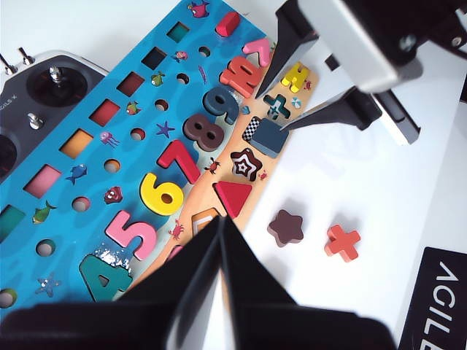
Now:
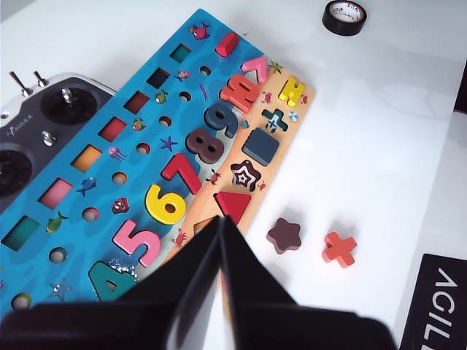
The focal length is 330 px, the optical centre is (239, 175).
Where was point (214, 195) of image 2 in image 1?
[213, 184]
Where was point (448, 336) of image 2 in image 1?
[448, 331]
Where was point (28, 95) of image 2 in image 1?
[13, 74]
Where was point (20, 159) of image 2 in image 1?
[4, 143]
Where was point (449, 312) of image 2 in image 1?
[450, 306]
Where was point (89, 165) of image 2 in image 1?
[79, 151]
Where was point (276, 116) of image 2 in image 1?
[278, 102]
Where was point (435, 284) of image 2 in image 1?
[437, 278]
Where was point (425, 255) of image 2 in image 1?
[426, 248]
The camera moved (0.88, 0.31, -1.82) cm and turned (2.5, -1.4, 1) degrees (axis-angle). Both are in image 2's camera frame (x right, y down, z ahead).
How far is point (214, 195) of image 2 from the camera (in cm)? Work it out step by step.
Same point in image 1: (213, 184)
Lens distortion: small
With the camera's turn undone = (213, 184) rotated by (-2.5, 1.4, -1) degrees = (221, 199)
Shift in x = 221 − 214 = 7 px, too small to triangulate
Depth by eye ≈ 31.9 cm
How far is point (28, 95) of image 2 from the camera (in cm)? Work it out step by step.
Same point in image 1: (13, 74)
Lens distortion: small
With the camera's turn undone = (13, 74) rotated by (-2.5, 1.4, -1) degrees = (26, 95)
Shift in x = 26 − 28 = -2 px, too small to triangulate
Depth by eye ≈ 30.8 cm
